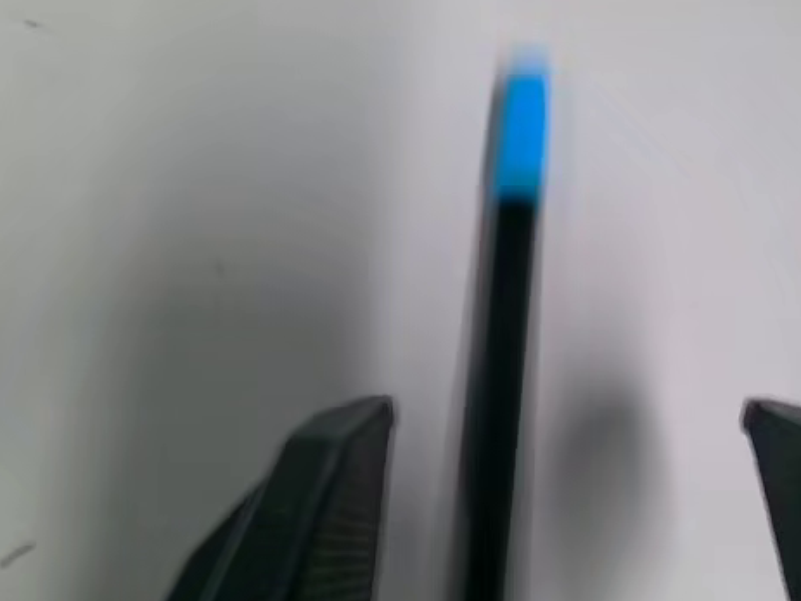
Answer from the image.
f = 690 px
Q: Straight-line distance, the marker to the bright blue cap?
A: 0.062 metres.
Q: Estimate the distance between the camera and the marker.
A: 0.132 metres.
Q: How wide is the bright blue cap where the fingers would close on it?
A: 0.011 metres.
Q: Work out how far the bright blue cap is from the camera's viewpoint.
A: 0.151 metres.
